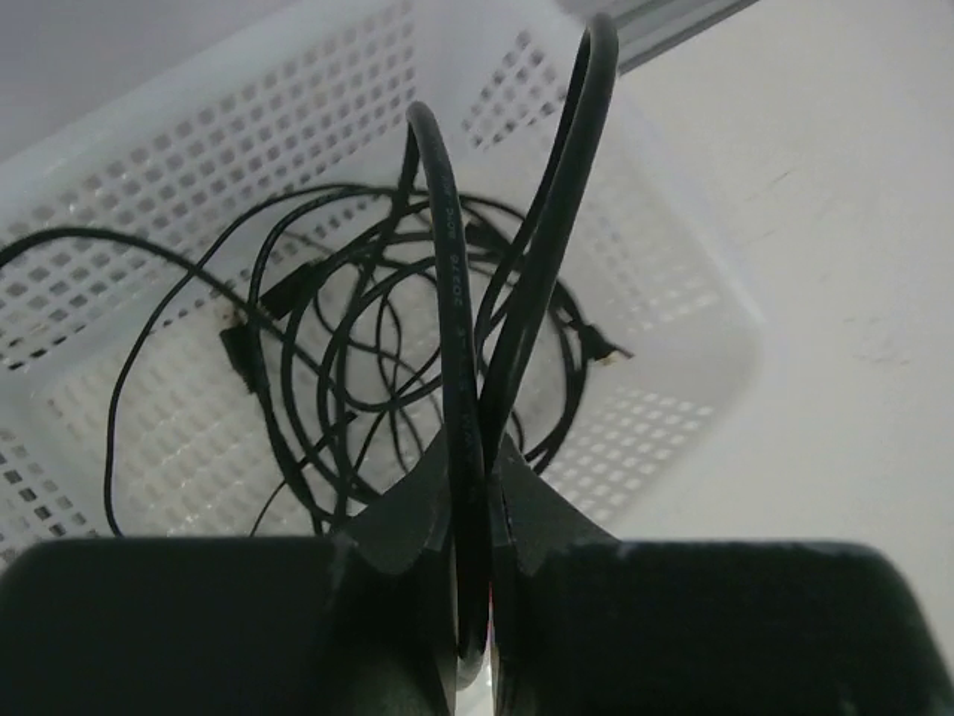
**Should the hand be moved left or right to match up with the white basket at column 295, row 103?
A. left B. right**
A.

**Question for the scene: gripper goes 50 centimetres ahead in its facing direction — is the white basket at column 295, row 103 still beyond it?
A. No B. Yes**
A.

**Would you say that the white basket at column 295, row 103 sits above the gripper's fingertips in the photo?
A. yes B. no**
A.

